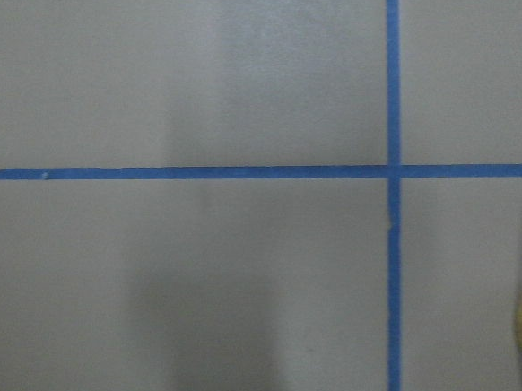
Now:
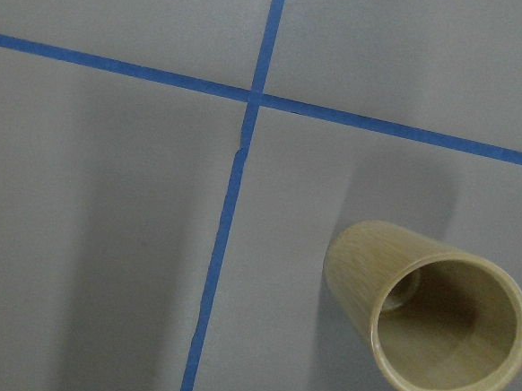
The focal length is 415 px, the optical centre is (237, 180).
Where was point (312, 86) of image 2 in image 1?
[450, 146]
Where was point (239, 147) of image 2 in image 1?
[390, 226]
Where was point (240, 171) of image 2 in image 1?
[398, 251]
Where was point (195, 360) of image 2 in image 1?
out of view
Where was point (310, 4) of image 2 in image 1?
[426, 68]
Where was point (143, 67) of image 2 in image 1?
[271, 167]
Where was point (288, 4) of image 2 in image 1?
[403, 72]
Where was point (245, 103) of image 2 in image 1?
[384, 179]
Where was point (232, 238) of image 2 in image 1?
[407, 324]
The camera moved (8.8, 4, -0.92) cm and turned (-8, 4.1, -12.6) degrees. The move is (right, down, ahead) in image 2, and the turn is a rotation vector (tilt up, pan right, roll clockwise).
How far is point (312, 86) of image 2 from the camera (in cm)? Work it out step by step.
In image 1: (450, 146)
Lens distortion: small
Without the rotation = (450, 146) rotated by (8, -4.1, 12.6) degrees = (425, 133)
Disparity in x = 425 − 312 = 113 px
Pixels from centre = 425 − 237 = 188 px
Depth = (focal length × move right − pixels from centre × move ahead) / disparity = (415 × 8.8 − 188 × (-0.92)) / 113 = (3652 − (-172.96)) / 113 = 3824.96 / 113 = 33.8 cm
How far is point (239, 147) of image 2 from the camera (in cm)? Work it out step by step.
In image 1: (390, 226)
Lens distortion: small
Without the rotation = (390, 226) rotated by (8, -4.1, 12.6) degrees = (349, 196)
Disparity in x = 349 − 239 = 110 px
Pixels from centre = 349 − 237 = 112 px
Depth = (focal length × move right − pixels from centre × move ahead) / disparity = (415 × 8.8 − 112 × (-0.92)) / 110 = (3652 − (-103.04)) / 110 = 3755.04 / 110 = 34.1 cm
